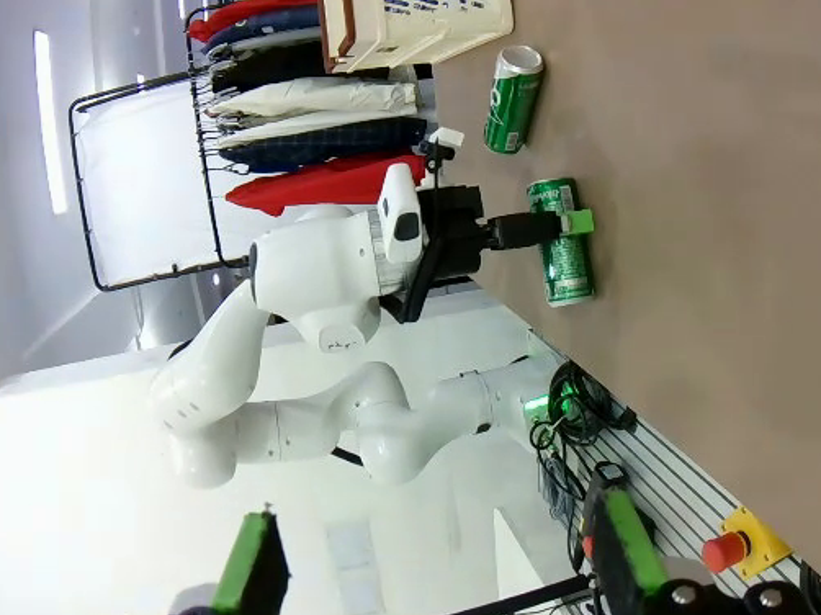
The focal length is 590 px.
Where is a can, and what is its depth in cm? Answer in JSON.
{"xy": [519, 67], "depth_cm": 60.0}
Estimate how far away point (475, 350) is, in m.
2.279
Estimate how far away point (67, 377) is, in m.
1.919
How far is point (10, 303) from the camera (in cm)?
220.2
